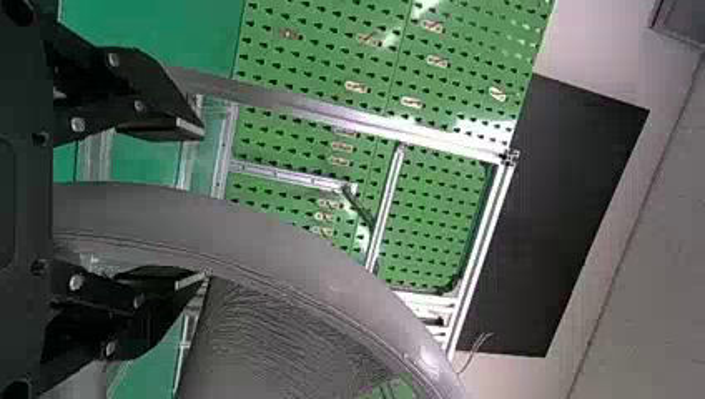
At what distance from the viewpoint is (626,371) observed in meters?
1.684

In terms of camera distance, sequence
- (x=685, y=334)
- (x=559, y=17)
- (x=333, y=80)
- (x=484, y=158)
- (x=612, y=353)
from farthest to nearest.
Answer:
1. (x=612, y=353)
2. (x=685, y=334)
3. (x=559, y=17)
4. (x=333, y=80)
5. (x=484, y=158)

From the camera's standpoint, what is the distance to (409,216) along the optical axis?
132.2 centimetres

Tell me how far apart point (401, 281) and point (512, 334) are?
0.692 metres

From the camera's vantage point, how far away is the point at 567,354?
1804 millimetres

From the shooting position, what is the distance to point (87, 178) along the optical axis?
0.331m

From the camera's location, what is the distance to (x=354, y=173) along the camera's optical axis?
4.090 feet

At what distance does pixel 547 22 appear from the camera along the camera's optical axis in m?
1.250

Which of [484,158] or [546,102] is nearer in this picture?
[484,158]

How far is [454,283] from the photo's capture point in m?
0.440

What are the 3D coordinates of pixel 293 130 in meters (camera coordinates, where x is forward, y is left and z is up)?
(1.174, 0.190, 0.234)

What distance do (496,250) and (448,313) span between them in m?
1.172

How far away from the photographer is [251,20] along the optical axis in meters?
1.077

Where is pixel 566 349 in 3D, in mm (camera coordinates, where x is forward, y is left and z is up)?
(1792, -1081, -746)

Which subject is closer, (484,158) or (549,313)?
(484,158)

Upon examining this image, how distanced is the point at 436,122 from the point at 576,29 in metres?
0.698

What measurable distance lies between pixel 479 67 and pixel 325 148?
607 mm

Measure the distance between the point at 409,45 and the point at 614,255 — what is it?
1.408 meters

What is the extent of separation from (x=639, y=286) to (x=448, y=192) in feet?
3.699

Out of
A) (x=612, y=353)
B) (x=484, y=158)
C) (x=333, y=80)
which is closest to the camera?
(x=484, y=158)

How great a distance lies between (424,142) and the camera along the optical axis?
1.277ft

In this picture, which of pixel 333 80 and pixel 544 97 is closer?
pixel 333 80

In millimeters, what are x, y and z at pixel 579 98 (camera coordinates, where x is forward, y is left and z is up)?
(1410, -902, 408)
